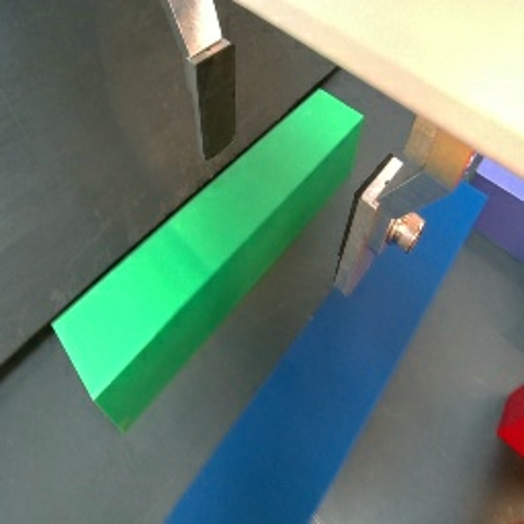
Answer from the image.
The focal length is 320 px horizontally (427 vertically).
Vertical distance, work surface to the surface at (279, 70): 26 mm.
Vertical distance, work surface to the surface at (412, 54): 131 mm.
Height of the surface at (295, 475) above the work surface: 37 mm.
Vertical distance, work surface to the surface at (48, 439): 0 mm.
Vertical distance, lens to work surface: 161 mm.
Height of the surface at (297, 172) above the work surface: 36 mm.
